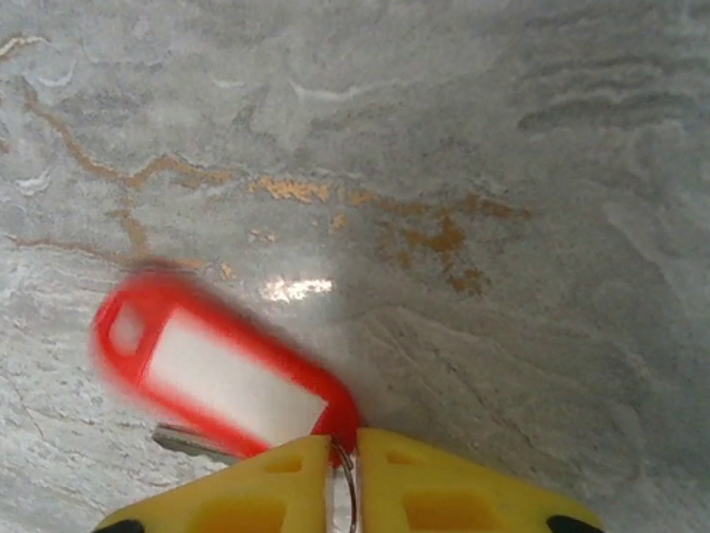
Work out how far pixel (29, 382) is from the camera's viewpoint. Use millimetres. Approximately 123 millimetres.
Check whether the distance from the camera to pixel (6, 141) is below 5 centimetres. No
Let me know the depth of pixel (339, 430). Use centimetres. 9.3 centimetres, roughly.
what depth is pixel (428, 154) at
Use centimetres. Roughly 7.0 centimetres from the viewpoint.
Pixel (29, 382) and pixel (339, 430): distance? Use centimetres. About 7.6 centimetres, straight-line.
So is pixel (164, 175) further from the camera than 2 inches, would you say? Yes
